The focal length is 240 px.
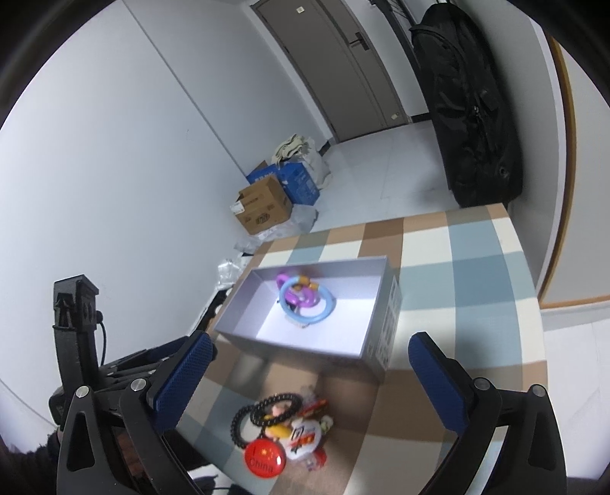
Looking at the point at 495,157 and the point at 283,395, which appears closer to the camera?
the point at 283,395

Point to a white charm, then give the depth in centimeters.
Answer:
(303,439), 14.8 centimeters

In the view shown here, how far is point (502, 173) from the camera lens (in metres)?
0.292

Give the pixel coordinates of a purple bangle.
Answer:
[307, 302]

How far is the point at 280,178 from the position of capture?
134.6 cm

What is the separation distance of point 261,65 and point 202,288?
1975mm

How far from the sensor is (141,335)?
31.67 inches

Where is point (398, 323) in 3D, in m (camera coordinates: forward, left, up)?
(0.210, -0.092, -0.074)

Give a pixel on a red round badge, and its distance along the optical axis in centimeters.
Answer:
[265, 458], 14.8 centimeters

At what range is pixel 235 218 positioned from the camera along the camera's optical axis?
135.2 cm

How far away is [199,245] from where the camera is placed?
113.1 centimetres

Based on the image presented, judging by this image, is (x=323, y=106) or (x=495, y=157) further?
(x=323, y=106)

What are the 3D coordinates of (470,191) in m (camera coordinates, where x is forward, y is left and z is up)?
(0.385, -0.335, 0.121)

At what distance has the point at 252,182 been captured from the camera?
1447 mm

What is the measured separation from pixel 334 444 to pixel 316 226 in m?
1.202

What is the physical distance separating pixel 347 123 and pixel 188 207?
6.466ft

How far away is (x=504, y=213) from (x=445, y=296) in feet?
0.512

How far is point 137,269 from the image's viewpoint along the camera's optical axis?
2.776ft

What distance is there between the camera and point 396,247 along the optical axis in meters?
0.293

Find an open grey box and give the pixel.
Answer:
[305,345]

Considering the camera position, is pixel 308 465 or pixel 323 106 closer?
pixel 308 465
